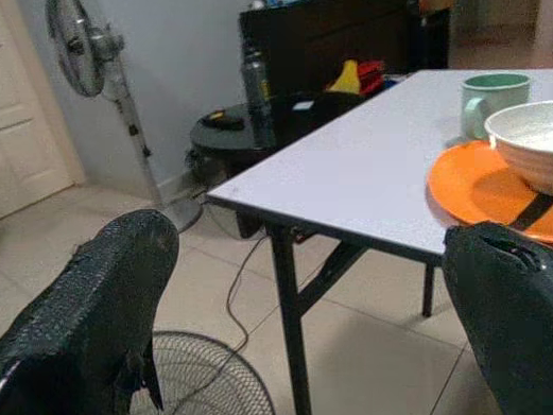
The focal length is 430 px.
1. whats closer to the camera the surface at (76, 290) or the surface at (286, 213)
Tell me briefly.
Should be the surface at (76, 290).
2. Measure how much further back the surface at (369, 174) is relative to the surface at (533, 143). Tell me briefly.
114 mm farther.
3. Find the distance between the surface at (466, 104) and the camera. Tell me briefly.
About 567 mm from the camera.
4. what is distance of the surface at (230, 200) to the camera
Tell me briefly.
That's 570 mm.
